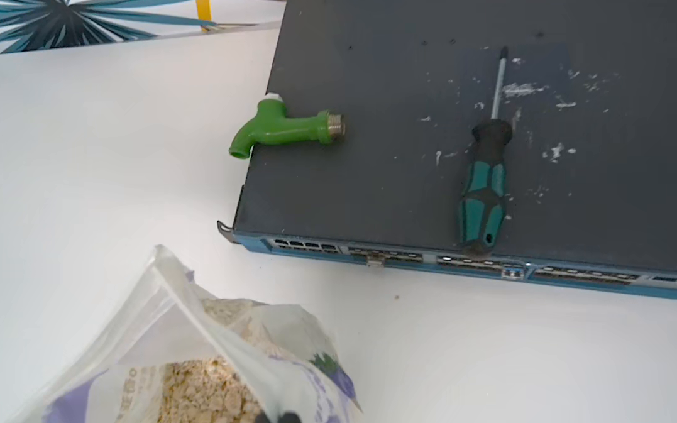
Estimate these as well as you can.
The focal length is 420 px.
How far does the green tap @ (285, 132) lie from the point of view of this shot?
370 millimetres
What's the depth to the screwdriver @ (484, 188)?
309 millimetres
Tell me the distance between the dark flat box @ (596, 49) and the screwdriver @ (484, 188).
159 millimetres
